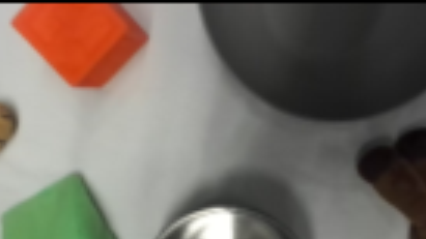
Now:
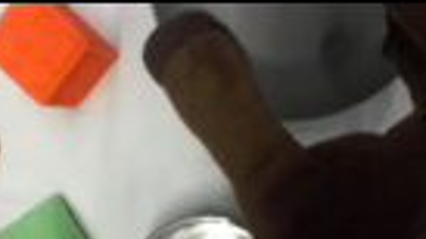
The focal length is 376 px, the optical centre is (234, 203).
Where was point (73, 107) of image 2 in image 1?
[98, 87]
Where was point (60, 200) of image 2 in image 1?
[79, 179]
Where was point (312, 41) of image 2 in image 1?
[342, 41]
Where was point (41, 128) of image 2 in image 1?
[63, 106]
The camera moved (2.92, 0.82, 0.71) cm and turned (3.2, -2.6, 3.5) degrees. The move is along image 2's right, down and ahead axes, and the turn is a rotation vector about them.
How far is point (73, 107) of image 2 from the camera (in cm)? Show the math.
In image 1: (98, 87)
Lens distortion: small
Without the rotation = (98, 87) rotated by (-3.2, 2.6, -3.5) degrees = (113, 119)
Disparity in x = 113 − 73 = 40 px
Pixels from centre = 113 − 234 = -121 px
Depth = (focal length × move right − pixels from centre × move ahead) ÷ disparity = (376 × 2.92 − (-121) × 0.71) ÷ 40 = (1097.92 − (-85.91)) ÷ 40 = 1183.83 ÷ 40 = 29.6 cm
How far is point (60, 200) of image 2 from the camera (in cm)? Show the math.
In image 1: (79, 179)
Lens distortion: small
Without the rotation = (79, 179) rotated by (-3.2, 2.6, -3.5) degrees = (98, 209)
Disparity in x = 98 − 60 = 38 px
Pixels from centre = 98 − 234 = -136 px
Depth = (focal length × move right − pixels from centre × move ahead) ÷ disparity = (376 × 2.92 − (-136) × 0.71) ÷ 38 = (1097.92 − (-96.56)) ÷ 38 = 1194.48 ÷ 38 = 31.4 cm
